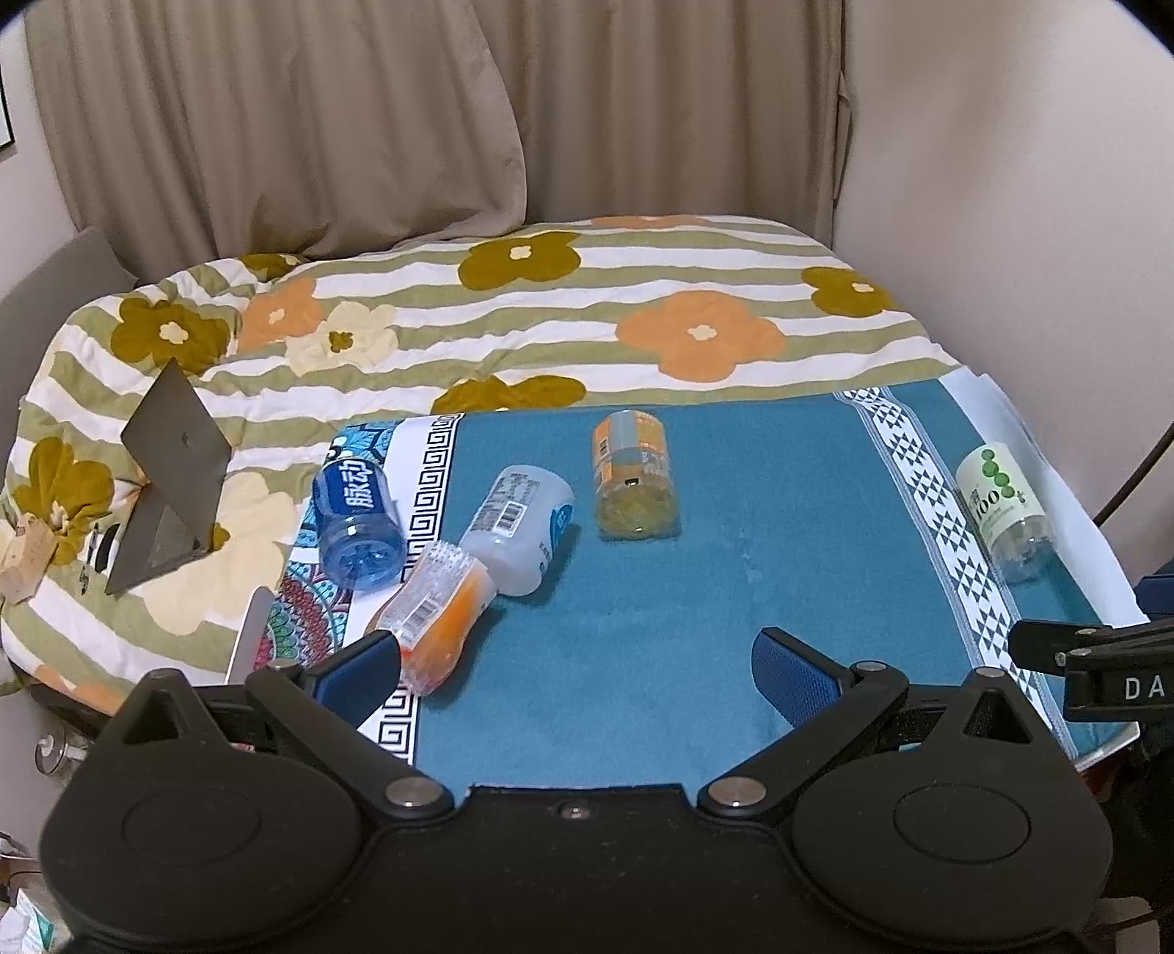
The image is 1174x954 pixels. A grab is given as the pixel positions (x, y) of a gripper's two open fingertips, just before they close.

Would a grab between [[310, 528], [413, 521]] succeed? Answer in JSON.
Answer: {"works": true}

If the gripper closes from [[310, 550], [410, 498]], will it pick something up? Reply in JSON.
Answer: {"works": true}

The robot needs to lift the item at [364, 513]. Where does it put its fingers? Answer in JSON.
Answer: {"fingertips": [[311, 539], [408, 505]]}

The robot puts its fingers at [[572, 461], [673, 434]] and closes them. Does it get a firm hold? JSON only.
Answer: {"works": true}

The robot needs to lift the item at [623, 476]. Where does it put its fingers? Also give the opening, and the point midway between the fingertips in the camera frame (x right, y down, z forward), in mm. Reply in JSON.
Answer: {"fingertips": [[582, 476], [681, 473]], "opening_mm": 75, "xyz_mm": [43, -27, 413]}

